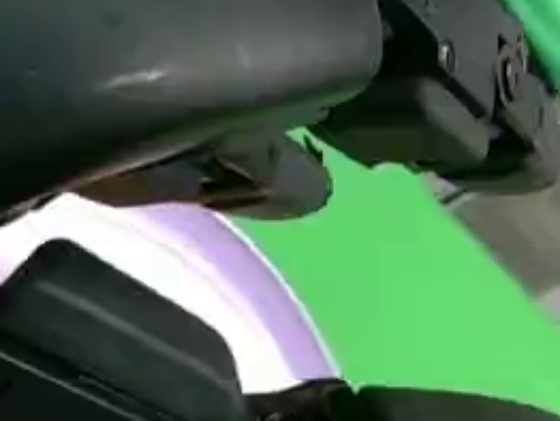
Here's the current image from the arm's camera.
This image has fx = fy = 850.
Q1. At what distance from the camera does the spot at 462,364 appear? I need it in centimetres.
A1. That's 51.0 cm.

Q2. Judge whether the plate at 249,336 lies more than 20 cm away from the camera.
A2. yes

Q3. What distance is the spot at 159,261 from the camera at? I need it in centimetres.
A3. Roughly 34.1 cm from the viewpoint.

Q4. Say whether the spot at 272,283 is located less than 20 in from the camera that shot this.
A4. yes

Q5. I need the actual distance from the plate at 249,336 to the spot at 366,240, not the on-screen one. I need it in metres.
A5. Around 0.162 m, point to point.

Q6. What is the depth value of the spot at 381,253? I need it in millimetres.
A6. 505 mm, roughly.

